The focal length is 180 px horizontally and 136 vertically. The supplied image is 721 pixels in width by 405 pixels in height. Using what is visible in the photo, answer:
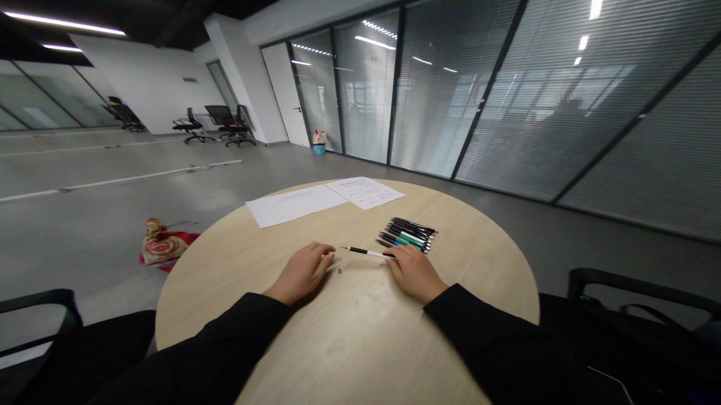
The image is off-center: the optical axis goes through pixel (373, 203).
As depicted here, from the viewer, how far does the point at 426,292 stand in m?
0.300

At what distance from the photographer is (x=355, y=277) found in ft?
1.259

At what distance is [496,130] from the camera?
359.8 cm

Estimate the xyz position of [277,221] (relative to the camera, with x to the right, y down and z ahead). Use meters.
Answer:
(-0.290, 0.072, 0.544)

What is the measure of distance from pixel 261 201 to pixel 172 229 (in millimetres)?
857

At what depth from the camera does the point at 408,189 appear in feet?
2.598

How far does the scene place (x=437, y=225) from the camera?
0.550 meters

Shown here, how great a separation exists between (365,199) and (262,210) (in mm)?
349

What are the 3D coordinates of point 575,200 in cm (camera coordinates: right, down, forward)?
(228.3, -4.6, 203.1)

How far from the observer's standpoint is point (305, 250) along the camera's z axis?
35.9 centimetres

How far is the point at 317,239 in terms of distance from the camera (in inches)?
18.87

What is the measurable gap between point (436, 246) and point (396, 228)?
12.5cm

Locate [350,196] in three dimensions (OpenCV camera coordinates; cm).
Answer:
(-9.0, -3.3, 69.7)

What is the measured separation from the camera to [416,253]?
35.1 cm

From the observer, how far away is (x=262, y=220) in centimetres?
54.5
